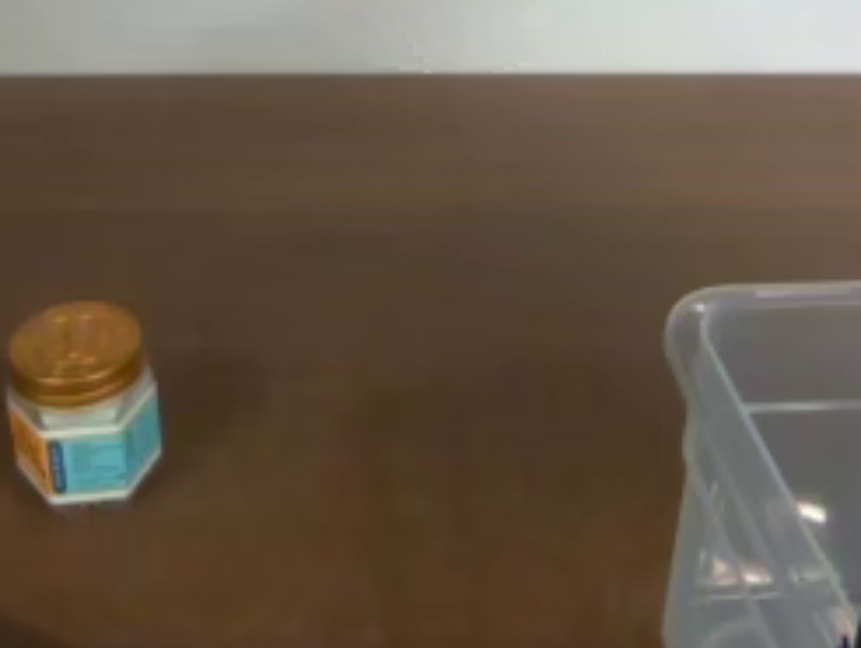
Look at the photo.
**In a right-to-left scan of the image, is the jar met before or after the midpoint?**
After.

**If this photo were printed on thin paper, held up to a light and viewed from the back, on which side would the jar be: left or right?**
Right.

